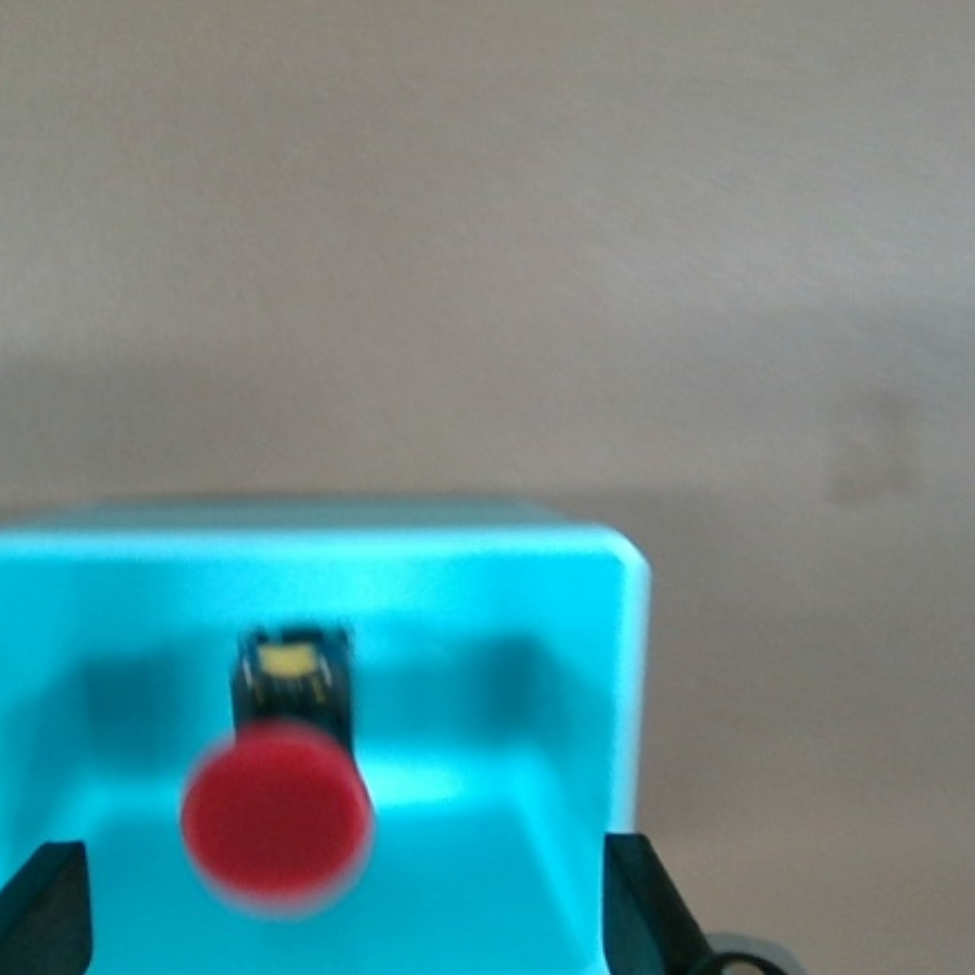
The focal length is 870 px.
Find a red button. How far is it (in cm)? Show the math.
Pixel: (276, 816)
Edge pixels: (212, 750), (346, 883)
Size in the image = √((346 - 212)² + (883 - 750)²) = 189 px
Real size ≈ 3.6 cm
Depth = focal length × real size / size in the image = 870 × 3.6 / 189 = 16.6 cm
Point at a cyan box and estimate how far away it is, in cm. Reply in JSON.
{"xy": [72, 637], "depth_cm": 23.6}
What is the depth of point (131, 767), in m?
0.25
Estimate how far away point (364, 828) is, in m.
0.17
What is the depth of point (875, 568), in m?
0.25
